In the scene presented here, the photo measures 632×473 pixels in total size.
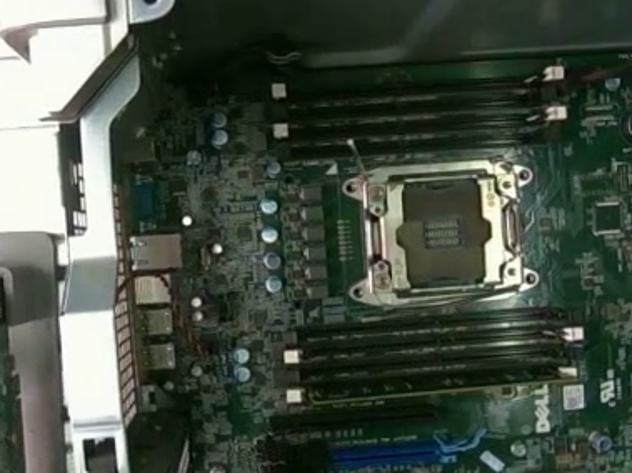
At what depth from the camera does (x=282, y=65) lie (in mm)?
336

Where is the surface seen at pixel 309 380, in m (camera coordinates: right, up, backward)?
(-0.004, -0.075, -0.339)

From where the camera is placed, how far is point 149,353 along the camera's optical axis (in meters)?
0.324

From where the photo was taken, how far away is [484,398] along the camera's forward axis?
14.19 inches

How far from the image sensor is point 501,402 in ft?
1.185

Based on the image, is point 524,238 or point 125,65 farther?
point 524,238

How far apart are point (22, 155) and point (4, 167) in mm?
12

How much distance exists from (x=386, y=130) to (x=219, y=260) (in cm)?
11.1

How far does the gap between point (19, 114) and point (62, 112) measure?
0.586 ft

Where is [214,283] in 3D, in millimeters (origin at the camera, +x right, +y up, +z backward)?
(-54, -25, -344)

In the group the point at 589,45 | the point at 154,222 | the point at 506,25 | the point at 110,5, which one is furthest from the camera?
the point at 589,45

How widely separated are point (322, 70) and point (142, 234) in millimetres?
126

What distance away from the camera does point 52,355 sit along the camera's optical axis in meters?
0.350

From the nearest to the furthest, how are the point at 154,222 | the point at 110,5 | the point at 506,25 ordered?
the point at 110,5 < the point at 506,25 < the point at 154,222

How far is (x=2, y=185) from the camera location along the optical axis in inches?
13.91

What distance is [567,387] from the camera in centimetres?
36.6

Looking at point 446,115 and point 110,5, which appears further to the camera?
point 446,115

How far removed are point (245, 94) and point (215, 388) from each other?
0.513ft

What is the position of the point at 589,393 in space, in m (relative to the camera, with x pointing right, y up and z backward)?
(0.148, -0.086, -0.366)

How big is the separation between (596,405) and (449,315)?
96 mm

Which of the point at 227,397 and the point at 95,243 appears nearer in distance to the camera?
the point at 95,243

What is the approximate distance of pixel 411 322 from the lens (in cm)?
35.4

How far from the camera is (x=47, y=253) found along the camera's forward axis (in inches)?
13.77
